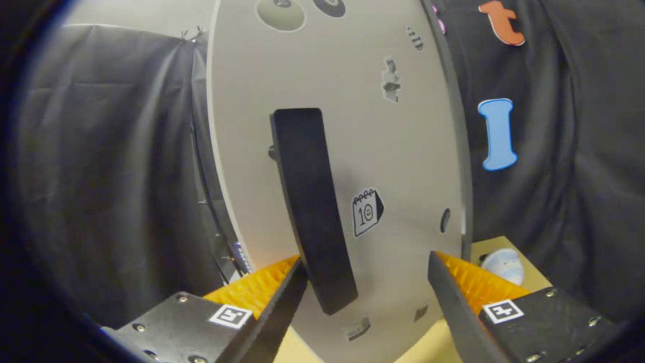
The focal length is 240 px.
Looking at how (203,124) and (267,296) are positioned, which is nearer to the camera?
(267,296)

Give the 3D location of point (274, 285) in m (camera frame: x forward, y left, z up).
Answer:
(0.110, 0.027, -0.061)

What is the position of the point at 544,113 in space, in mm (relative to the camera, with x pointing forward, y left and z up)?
(556, -828, 287)

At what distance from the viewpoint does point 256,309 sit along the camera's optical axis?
0.09 meters

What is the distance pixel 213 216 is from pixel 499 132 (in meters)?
1.21

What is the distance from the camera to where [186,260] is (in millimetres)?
890

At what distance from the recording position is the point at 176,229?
0.86 meters

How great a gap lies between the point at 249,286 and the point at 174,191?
3.145 feet

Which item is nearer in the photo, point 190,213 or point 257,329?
point 257,329

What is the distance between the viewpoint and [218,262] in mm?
1007

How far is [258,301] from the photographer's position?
9.4 cm

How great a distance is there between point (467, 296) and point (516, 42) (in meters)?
1.04

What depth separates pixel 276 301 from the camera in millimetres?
95

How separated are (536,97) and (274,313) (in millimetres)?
1030

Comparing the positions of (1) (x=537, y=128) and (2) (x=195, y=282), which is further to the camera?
(2) (x=195, y=282)

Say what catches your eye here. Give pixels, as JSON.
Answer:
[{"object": "handle", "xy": [313, 208]}]

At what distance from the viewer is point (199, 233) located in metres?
0.94

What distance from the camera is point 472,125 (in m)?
0.70
